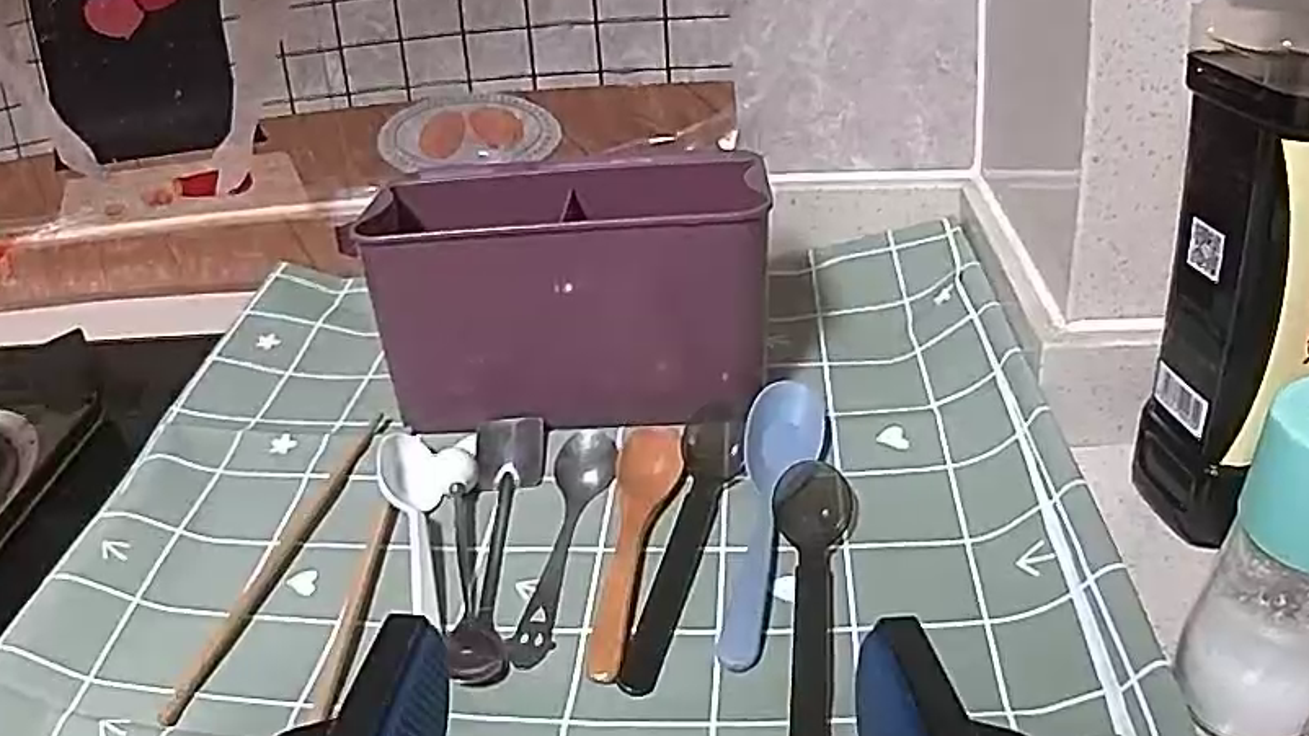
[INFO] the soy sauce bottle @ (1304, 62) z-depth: 27.5 cm
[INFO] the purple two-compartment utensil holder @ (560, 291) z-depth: 44.4 cm
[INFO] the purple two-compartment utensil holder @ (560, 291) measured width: 17.8 cm
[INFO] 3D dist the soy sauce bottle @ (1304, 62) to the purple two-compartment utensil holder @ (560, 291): 31.8 cm
